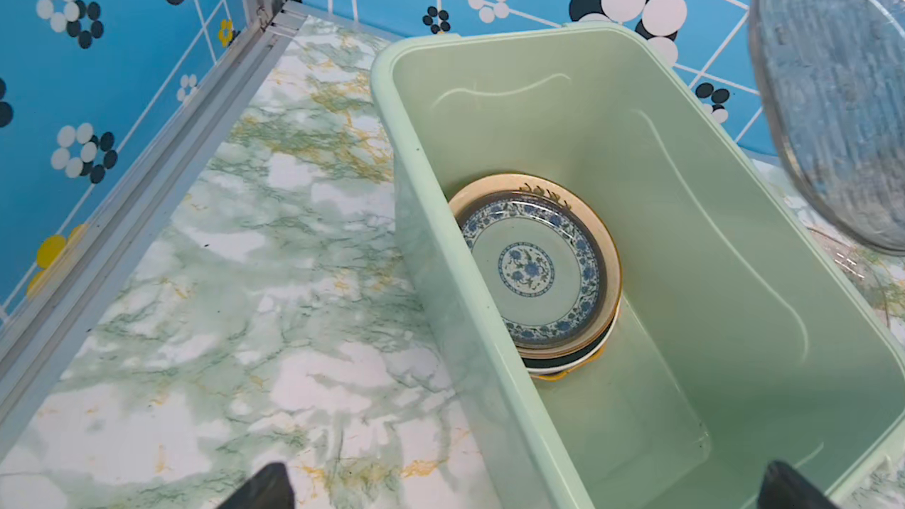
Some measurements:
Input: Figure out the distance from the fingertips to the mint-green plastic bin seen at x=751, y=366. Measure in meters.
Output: ~0.360 m
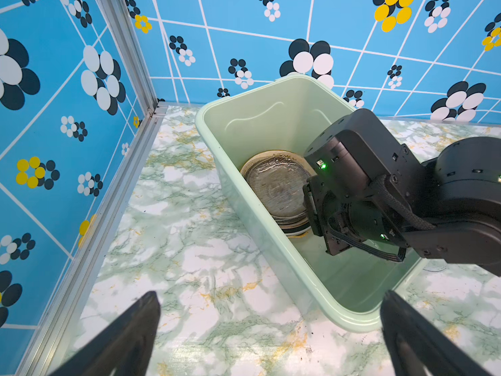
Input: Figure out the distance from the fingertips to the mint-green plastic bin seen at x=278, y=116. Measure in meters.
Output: ~0.423 m
